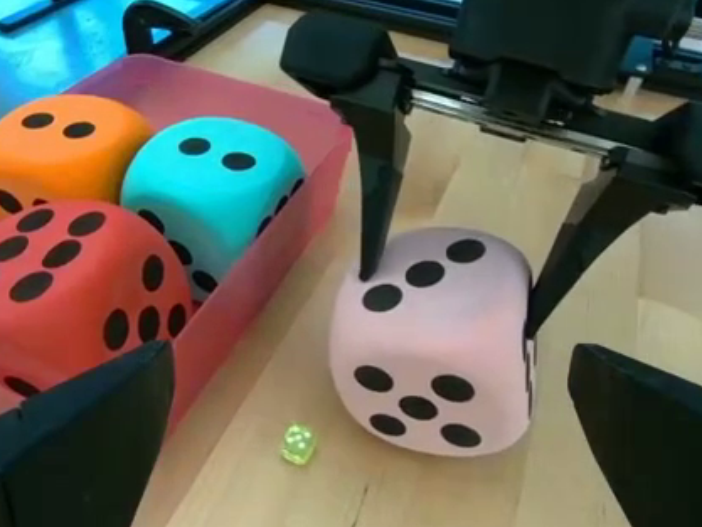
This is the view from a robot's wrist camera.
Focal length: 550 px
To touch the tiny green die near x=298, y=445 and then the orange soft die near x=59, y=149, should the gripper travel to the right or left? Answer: left
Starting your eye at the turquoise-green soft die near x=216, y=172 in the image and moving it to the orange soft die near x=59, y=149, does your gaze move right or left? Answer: left
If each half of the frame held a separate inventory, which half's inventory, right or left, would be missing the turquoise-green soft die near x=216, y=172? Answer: right
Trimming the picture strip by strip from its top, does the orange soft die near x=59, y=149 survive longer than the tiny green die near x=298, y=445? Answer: no
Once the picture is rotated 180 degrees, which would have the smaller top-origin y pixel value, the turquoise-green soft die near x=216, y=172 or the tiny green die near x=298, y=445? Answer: the tiny green die
